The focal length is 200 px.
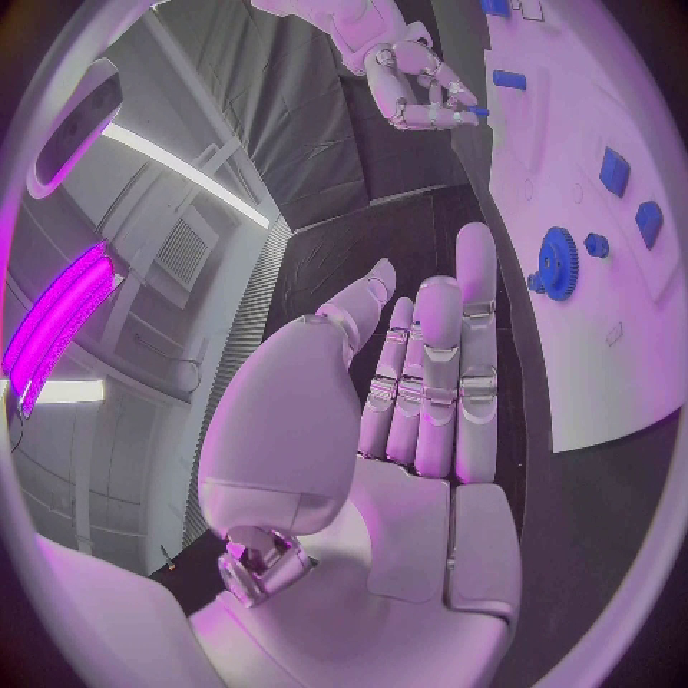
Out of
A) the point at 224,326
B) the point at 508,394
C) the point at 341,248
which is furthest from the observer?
the point at 224,326

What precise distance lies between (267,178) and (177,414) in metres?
1.64

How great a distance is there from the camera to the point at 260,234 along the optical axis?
5.762 ft

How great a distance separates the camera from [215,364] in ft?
4.45

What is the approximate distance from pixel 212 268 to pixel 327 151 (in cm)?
152.7

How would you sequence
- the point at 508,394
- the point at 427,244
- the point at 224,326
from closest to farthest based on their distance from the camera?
the point at 508,394 < the point at 427,244 < the point at 224,326

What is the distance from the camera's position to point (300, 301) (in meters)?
1.07

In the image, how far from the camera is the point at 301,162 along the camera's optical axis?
95.3 cm

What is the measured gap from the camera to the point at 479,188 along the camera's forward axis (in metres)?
0.32

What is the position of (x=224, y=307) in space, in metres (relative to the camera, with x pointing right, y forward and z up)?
(-1.123, 1.547, 0.280)

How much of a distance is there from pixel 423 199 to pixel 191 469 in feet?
7.13

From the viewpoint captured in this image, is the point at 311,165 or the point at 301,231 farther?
the point at 301,231

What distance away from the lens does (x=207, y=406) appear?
1253 mm

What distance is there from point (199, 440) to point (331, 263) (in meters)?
1.40

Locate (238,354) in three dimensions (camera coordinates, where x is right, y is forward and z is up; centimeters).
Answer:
(-79.0, 127.7, -5.2)

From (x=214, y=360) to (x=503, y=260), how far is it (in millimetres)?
1786

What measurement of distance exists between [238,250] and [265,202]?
2.023 ft

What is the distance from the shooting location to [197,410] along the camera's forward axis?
1.26 meters

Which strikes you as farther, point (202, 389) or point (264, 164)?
point (202, 389)

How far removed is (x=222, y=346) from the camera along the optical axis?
4.587 ft

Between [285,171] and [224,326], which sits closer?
[285,171]

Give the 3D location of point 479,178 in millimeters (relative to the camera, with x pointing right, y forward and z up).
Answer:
(291, 310, 296)

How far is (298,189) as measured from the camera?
108.6 centimetres
